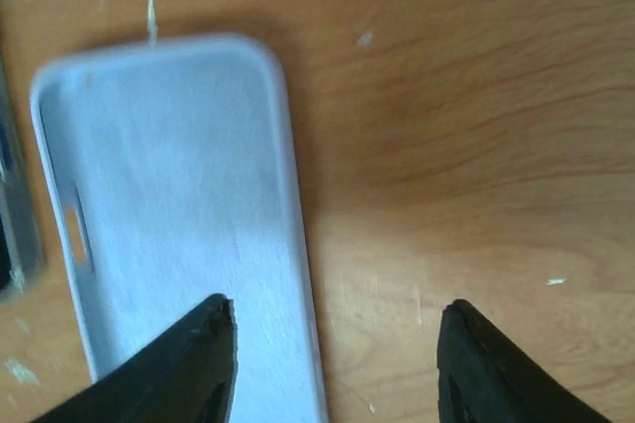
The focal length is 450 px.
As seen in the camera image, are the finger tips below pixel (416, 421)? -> no
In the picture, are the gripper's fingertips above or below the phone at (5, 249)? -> below
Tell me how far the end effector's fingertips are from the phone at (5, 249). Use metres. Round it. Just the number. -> 0.12
